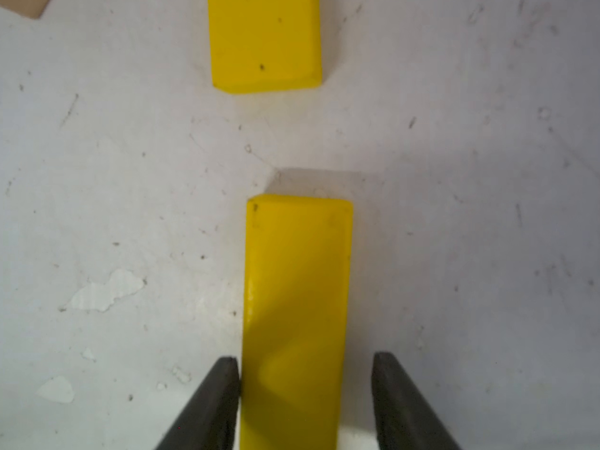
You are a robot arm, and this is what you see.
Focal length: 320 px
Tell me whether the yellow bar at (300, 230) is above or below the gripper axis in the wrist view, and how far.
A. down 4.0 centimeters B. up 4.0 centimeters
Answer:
B
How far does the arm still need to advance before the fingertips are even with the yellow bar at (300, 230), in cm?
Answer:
1.1 centimeters
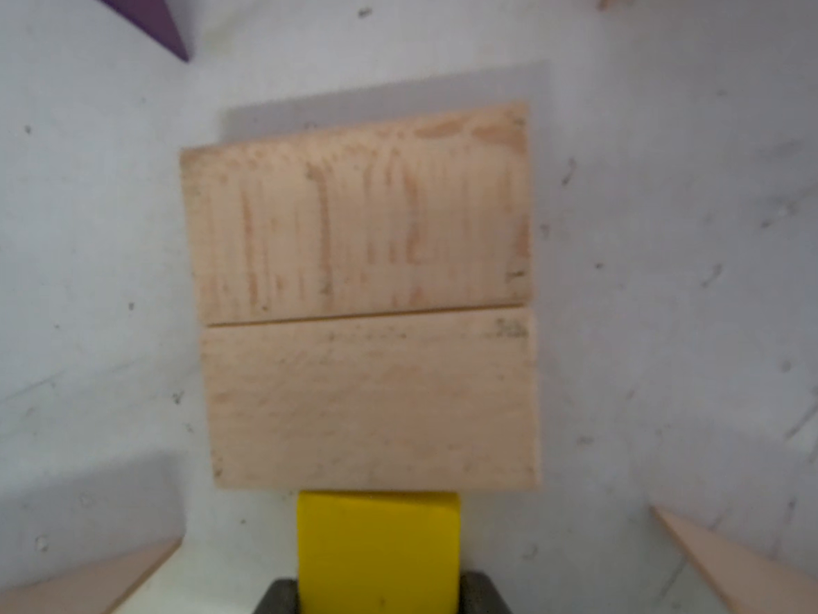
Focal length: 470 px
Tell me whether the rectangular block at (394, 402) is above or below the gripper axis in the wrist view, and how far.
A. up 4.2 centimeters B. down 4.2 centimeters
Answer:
A
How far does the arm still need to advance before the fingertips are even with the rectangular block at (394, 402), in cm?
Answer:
0.6 centimeters
